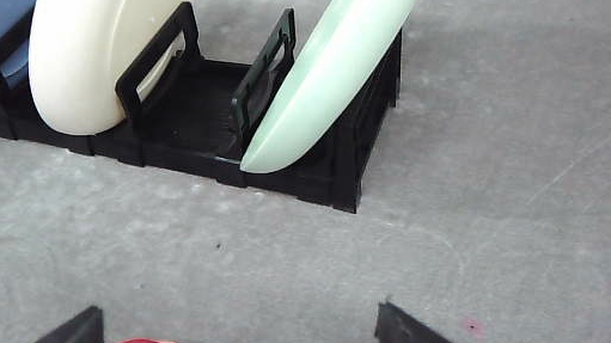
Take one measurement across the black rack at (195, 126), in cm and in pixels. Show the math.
True span ≈ 13.6 cm
Edge pixels: (148, 165), (183, 2)
Span in pixels = √((183 - 148)² + (165 - 2)²) = 167 px
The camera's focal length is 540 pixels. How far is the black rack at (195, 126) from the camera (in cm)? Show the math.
Distance = focal length × true span / span in pixels = 540 × 13.6 / 167 = 44.0 cm
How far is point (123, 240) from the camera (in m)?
0.385
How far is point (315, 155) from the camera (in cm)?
37.0
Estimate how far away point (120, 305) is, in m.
0.351
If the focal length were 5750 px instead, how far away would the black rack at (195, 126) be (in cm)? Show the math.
Distance = focal length × true span / span in pixels = 5750 × 13.6 / 167 = 468.3 cm
